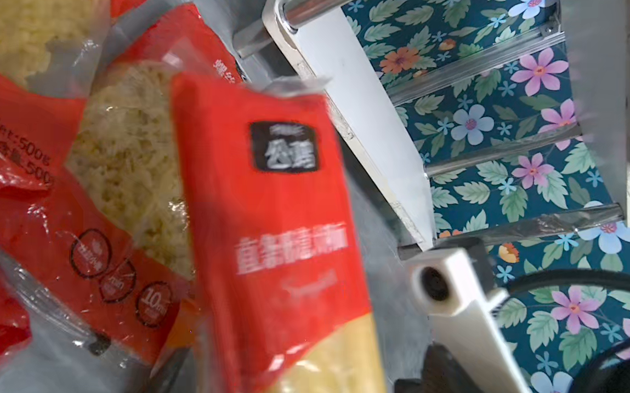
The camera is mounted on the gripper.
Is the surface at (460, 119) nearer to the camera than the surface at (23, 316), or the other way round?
The surface at (23, 316)
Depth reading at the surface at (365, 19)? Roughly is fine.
0.66 m
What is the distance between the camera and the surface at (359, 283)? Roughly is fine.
0.17 m
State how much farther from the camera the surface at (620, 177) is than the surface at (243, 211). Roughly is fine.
0.33 m
